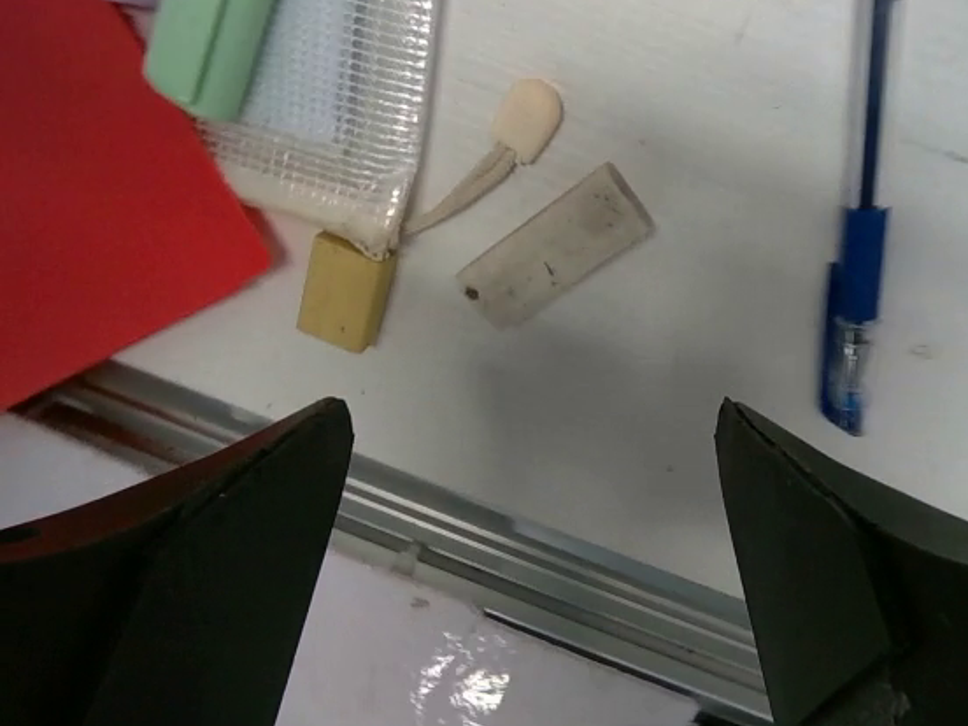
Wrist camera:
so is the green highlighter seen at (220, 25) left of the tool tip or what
Yes
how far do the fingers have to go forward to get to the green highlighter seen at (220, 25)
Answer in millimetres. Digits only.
82
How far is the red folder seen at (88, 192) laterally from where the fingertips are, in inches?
5.4 left
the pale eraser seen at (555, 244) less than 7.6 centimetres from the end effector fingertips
Yes
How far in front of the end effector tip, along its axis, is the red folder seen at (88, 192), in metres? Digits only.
0.081
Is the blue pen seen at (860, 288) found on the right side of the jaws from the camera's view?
Yes
